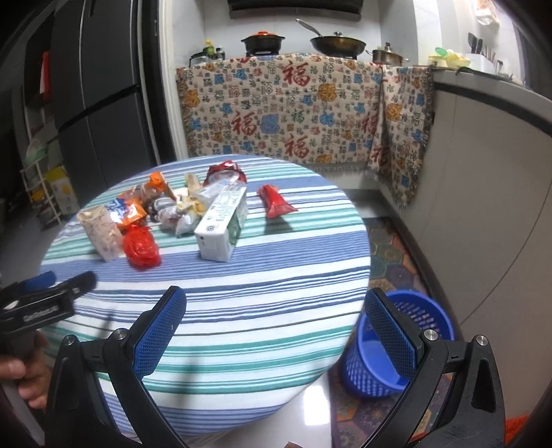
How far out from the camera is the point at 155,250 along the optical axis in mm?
252

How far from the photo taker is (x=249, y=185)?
0.43m

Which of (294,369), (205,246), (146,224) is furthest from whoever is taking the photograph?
(146,224)

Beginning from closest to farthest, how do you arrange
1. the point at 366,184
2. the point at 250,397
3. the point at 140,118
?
1. the point at 250,397
2. the point at 140,118
3. the point at 366,184

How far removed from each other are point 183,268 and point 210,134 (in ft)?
2.83

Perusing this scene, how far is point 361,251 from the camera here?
0.887 ft

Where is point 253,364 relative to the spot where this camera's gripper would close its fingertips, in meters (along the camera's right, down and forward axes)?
(-0.019, 0.085, 0.031)

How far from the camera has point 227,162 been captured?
17.00 inches

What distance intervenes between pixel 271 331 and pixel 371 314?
0.391 feet

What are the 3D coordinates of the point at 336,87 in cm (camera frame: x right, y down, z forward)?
(28.0, -63.2, 77.4)

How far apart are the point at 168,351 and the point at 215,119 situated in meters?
0.97

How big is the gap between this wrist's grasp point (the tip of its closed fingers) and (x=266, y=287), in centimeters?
10.6

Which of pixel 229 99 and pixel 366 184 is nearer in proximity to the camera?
pixel 229 99

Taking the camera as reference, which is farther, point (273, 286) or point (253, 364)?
point (273, 286)

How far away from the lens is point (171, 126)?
0.84 metres

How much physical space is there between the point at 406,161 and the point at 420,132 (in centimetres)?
14.6

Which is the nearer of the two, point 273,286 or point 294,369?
point 294,369

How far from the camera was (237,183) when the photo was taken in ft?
1.22

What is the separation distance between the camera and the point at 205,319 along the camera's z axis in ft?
0.65

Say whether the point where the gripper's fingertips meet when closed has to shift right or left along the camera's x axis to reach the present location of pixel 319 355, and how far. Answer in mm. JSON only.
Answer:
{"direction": "right", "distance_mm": 40}

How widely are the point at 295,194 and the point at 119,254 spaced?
33.0 centimetres

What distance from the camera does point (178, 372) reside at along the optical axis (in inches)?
5.81

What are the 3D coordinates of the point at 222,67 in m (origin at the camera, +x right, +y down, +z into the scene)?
(-0.229, -0.707, 0.724)

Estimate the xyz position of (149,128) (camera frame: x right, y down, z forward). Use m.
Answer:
(-0.614, -0.490, 0.831)

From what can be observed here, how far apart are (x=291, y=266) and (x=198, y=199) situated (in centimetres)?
17.7

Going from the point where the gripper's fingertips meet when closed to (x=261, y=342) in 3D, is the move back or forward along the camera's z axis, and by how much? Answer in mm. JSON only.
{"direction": "forward", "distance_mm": 49}

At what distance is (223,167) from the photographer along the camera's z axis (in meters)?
0.43
